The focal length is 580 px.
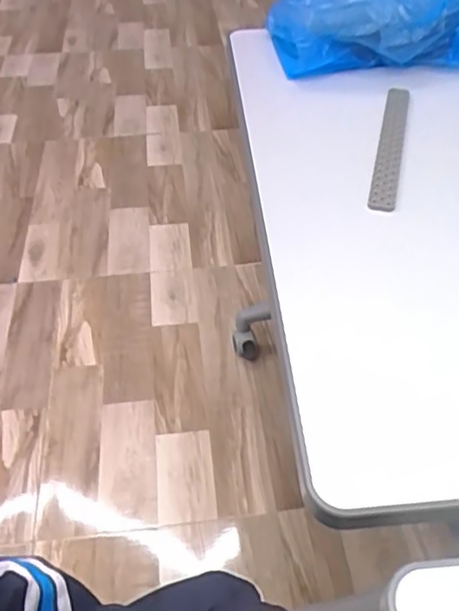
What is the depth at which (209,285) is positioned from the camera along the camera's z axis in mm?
1325

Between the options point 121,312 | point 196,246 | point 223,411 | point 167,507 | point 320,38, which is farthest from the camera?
point 196,246

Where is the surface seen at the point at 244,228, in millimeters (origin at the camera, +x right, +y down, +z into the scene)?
(35, -179, 1352)

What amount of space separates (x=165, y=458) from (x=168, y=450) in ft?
0.048

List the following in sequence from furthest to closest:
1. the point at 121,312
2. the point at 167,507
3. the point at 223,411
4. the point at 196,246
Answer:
1. the point at 196,246
2. the point at 121,312
3. the point at 223,411
4. the point at 167,507

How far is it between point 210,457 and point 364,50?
712 millimetres

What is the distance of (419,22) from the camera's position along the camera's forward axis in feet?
2.134

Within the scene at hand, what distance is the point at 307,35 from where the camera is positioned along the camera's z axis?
674mm

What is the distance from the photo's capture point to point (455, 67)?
27.52 inches

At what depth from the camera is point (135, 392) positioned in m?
1.143

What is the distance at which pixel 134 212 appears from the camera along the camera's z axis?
147.1cm

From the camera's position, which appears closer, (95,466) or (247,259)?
(95,466)

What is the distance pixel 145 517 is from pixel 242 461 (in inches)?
7.45

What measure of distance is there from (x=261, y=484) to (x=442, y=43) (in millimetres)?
734

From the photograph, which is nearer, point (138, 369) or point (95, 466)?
point (95, 466)

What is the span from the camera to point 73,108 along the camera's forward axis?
1711mm

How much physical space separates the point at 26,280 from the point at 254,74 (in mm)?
831

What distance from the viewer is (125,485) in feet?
3.366

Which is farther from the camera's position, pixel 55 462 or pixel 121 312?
pixel 121 312

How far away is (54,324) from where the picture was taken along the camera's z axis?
1.225 metres

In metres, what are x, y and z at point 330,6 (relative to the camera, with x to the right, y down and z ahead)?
(0.113, -0.336, 0.643)

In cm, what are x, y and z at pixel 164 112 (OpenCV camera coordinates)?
(-21.0, -61.9, 185.9)

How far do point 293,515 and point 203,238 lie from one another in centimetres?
68.8
